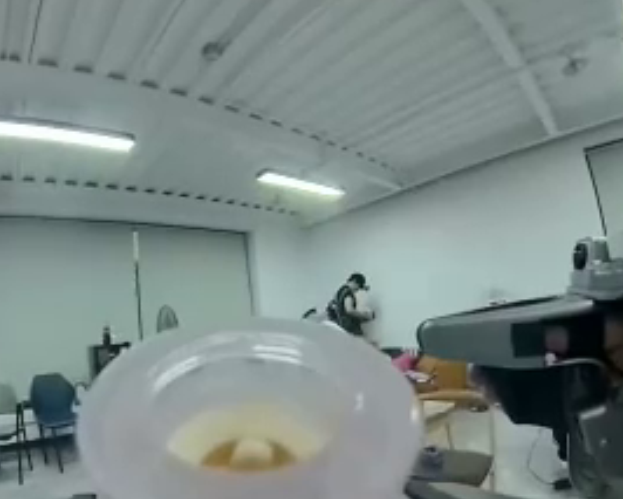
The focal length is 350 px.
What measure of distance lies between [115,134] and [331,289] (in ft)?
12.175

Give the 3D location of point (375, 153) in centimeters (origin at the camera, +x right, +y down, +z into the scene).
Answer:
(71.9, -106.4, 397.2)

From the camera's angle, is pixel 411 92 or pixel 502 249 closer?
pixel 411 92

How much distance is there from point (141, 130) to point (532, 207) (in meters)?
3.830

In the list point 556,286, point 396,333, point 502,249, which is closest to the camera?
point 556,286

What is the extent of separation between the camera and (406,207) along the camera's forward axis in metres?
4.577

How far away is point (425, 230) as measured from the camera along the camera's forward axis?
4367 mm

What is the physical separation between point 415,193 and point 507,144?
1.256 meters

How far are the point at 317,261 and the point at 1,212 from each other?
427.6 centimetres

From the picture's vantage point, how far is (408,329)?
4.354m

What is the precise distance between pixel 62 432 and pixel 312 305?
3.893m

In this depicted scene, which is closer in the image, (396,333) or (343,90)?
(343,90)

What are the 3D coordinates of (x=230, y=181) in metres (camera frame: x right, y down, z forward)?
(-0.953, -0.836, 4.201)

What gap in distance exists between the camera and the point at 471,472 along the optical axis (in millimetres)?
1208

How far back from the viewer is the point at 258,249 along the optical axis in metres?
5.159

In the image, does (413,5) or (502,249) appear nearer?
(413,5)

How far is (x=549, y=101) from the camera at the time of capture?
2.888 metres

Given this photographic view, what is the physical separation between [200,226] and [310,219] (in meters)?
1.835

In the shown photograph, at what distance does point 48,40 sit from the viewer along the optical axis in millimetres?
1662

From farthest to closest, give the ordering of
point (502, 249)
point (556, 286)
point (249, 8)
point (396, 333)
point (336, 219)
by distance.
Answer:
1. point (336, 219)
2. point (396, 333)
3. point (502, 249)
4. point (556, 286)
5. point (249, 8)

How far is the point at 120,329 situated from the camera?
366.6cm

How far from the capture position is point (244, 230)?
200.62 inches

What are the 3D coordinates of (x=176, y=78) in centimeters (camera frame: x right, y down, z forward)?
(-91.2, -125.3, 233.6)
